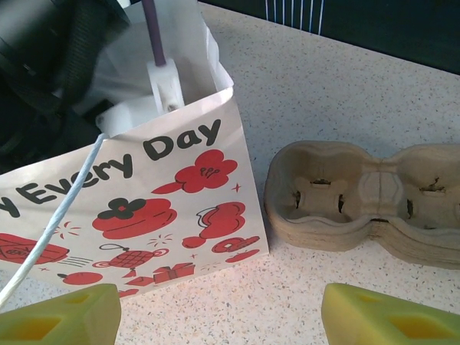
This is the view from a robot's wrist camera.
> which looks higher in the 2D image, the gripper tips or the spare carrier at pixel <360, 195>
The spare carrier at pixel <360, 195>
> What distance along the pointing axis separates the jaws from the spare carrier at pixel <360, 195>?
About 18.1 centimetres
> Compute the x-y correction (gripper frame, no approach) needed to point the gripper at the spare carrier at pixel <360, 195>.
13.4 centimetres right, then 6.0 centimetres down
